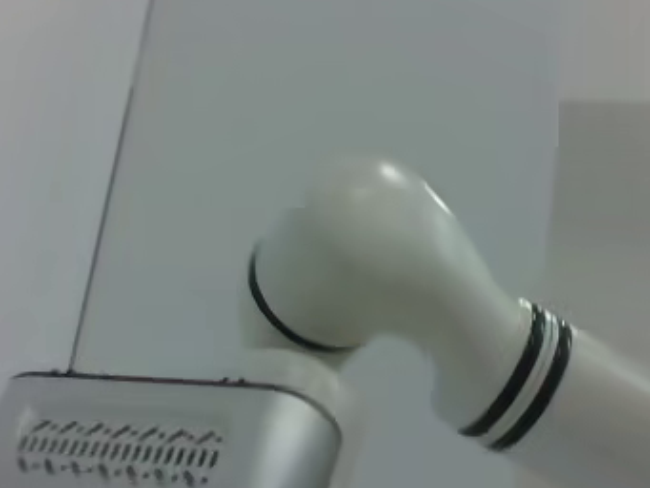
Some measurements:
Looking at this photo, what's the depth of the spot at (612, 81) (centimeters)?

199.6 cm.

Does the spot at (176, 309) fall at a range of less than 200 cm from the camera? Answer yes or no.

Yes.

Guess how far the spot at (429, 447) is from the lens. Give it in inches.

35.8 in.

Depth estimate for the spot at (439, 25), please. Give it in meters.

1.071 m.

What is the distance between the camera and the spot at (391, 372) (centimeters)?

93.8 cm.

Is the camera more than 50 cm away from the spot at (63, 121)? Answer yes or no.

Yes.

